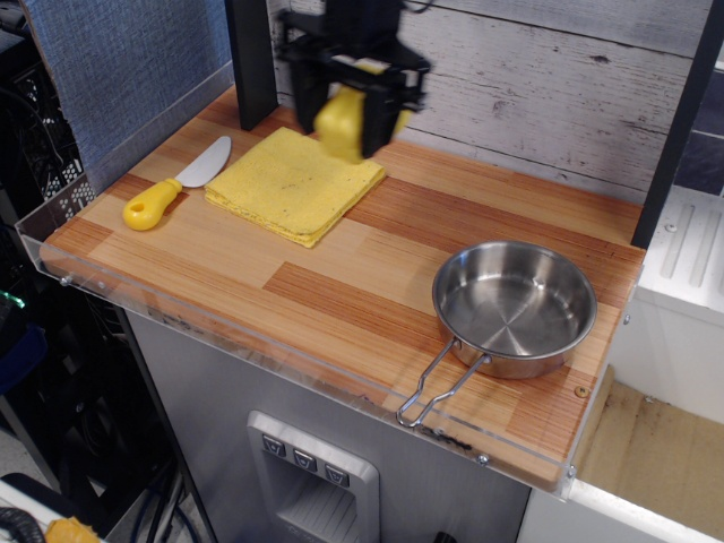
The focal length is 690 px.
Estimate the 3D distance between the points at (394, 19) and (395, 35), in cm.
0.9
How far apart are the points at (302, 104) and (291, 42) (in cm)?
3.8
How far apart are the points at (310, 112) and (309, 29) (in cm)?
5.3
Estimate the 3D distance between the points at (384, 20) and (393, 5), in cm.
1.1
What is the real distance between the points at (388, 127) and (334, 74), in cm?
4.6
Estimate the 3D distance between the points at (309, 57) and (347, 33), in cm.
3.9
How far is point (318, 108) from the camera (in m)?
0.436
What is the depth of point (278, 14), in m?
0.407
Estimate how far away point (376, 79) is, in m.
0.395
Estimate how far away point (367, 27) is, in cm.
37.3
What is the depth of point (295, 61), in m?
0.404
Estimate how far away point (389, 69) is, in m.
0.390
